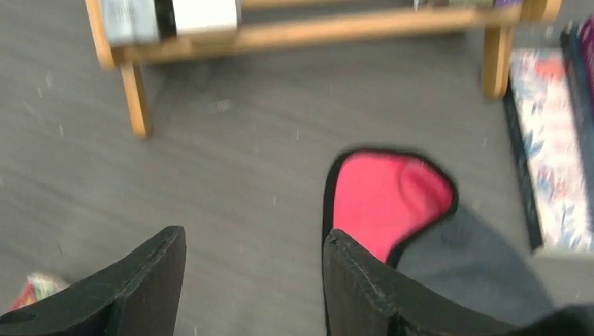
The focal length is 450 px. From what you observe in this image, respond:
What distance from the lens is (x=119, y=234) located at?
0.38 m

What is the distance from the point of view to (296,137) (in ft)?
1.42

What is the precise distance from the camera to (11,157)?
412mm

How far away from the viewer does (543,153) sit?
1.337ft

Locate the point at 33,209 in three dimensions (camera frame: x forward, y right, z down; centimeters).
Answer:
(39.0, -24.3, 3.8)

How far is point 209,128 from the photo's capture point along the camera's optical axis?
17.07 inches

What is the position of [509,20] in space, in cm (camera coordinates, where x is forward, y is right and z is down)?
(38.6, 17.5, -12.2)

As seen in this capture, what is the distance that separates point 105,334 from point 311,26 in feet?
1.10

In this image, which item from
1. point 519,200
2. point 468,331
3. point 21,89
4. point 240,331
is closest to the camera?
point 468,331

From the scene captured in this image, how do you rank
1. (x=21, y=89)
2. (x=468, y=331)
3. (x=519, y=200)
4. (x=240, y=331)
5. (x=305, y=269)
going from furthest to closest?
(x=21, y=89) → (x=519, y=200) → (x=305, y=269) → (x=240, y=331) → (x=468, y=331)

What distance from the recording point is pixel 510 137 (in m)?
0.44

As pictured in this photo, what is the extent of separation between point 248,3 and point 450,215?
0.28 m

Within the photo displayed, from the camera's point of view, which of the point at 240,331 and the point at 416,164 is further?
the point at 416,164

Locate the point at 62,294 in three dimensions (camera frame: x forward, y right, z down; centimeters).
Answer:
(8.4, -4.7, 2.5)

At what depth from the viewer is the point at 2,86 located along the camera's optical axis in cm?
44.7

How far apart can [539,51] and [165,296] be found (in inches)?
19.28

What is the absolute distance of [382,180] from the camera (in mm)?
409

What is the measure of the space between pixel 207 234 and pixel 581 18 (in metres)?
0.46

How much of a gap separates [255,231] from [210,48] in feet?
0.52

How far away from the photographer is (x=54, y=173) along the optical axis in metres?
0.41

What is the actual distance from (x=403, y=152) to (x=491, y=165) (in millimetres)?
84

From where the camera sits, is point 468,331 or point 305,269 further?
point 305,269

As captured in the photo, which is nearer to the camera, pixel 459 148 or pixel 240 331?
pixel 240 331
